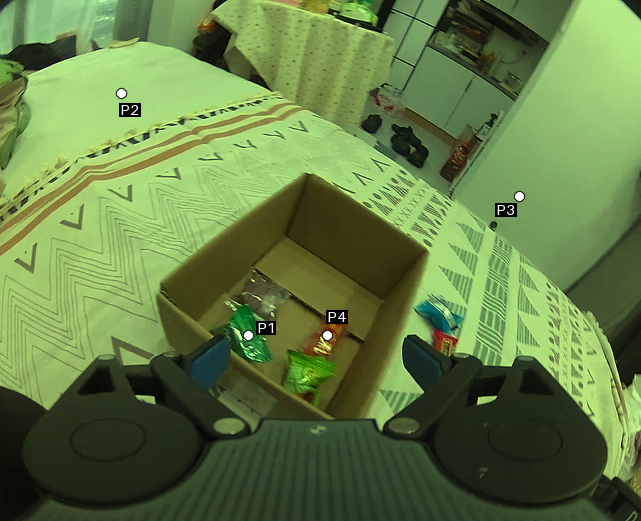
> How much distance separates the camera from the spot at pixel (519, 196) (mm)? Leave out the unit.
1239
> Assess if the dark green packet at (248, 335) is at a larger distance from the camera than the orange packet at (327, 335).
nope
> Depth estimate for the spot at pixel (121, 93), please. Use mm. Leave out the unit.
479
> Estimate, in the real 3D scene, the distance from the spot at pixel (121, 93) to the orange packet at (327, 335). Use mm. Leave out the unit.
674
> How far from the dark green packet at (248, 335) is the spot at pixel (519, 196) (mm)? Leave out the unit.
1545
